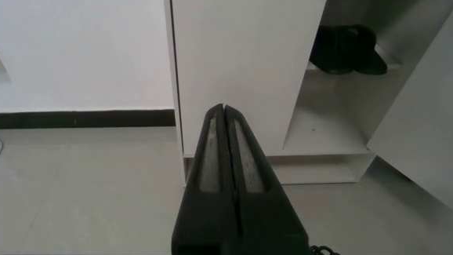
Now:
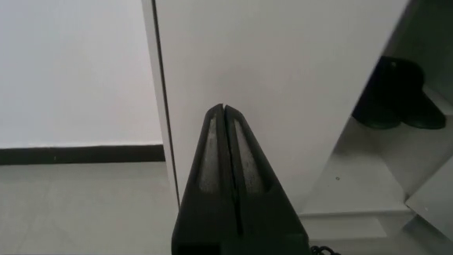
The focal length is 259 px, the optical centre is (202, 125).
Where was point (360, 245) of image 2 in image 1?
[332, 186]
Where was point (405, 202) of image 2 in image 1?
[366, 145]
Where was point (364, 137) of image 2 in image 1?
[337, 100]
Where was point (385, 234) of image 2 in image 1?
[353, 177]
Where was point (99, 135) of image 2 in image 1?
[115, 100]
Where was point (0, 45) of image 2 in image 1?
[39, 18]
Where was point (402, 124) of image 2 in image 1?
[364, 83]
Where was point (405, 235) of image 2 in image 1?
[369, 177]
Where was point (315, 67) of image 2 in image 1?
[281, 17]
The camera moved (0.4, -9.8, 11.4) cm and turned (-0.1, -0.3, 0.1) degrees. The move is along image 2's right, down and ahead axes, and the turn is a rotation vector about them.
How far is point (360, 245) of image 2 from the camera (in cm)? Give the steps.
Same point in image 1: (332, 186)
Lens distortion: small
With the camera's turn undone = (332, 186) rotated by (0.1, 0.3, -0.1) degrees = (334, 185)
Disparity in y = 185 - 245 = -60 px
Pixels from centre = 185 - 125 = 60 px
Depth = (focal length × move down - pixels from centre × move ahead) / disparity = (259 × (-9.8) - 60 × 11.4) / (-60) = (-2538.2 - 684) / (-60) = -3222.2 / (-60) = 53.7 cm
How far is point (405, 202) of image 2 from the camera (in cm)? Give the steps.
Same point in image 1: (366, 145)
Lens distortion: small
With the camera's turn undone = (366, 145) rotated by (0.1, 0.3, -0.1) degrees = (368, 144)
Disparity in y = 144 - 202 = -58 px
Pixels from centre = 144 - 125 = 19 px
Depth = (focal length × move down - pixels from centre × move ahead) / disparity = (259 × (-9.8) - 19 × 11.4) / (-58) = (-2538.2 - 216.6) / (-58) = -2754.8 / (-58) = 47.5 cm
